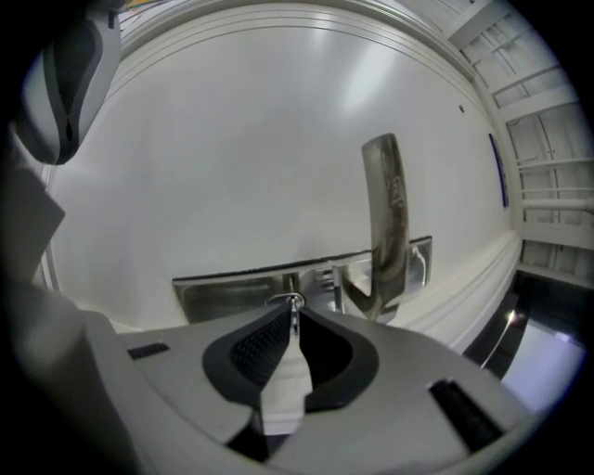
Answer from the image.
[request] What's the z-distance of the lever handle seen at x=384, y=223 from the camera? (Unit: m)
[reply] The camera sees the lever handle seen at x=384, y=223 at a depth of 0.072 m.
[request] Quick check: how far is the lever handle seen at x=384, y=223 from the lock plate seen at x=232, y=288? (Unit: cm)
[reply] The Euclidean distance from the lever handle seen at x=384, y=223 to the lock plate seen at x=232, y=288 measures 13.0 cm.
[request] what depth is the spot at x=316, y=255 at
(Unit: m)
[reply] Measured from the camera, the spot at x=316, y=255 is 0.131 m away.
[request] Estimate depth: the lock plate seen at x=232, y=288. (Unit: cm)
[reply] In this image, the depth of the lock plate seen at x=232, y=288 is roughly 11.7 cm.
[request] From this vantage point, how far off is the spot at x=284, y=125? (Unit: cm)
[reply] Looking through the camera, the spot at x=284, y=125 is about 11.7 cm away.
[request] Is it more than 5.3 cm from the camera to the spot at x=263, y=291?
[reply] yes
